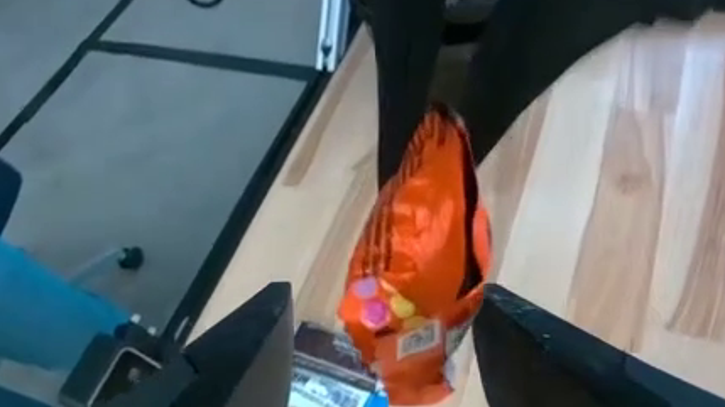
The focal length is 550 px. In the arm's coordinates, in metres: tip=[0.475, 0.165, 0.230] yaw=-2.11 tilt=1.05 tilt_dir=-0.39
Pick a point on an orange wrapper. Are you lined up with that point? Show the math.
Orange wrapper: at (421, 257)
Going straight down, the gripper lands at: (397, 314)
Offset right in the image: about 0.006 m
Offset up in the image: about 0.005 m
Image right, in the arm's axes = (cos(yaw), sin(yaw)) = (cos(-2.11), sin(-2.11)) = (-0.513, -0.858)
Image up, in the arm's axes = (-sin(yaw), cos(yaw)) = (0.858, -0.513)
Move = offset right * image right + offset up * image up = 0.006 * (-0.513, -0.858) + 0.005 * (0.858, -0.513) = (0.001, -0.008) m
New position = tip + move = (0.475, 0.165) + (0.001, -0.008) = (0.476, 0.157) m
Distance to move = sqrt(0.001^2 + (-0.008)^2) = 0.008 m
Lined up (within 0.02 m)? 0.008 < 0.02, so yes
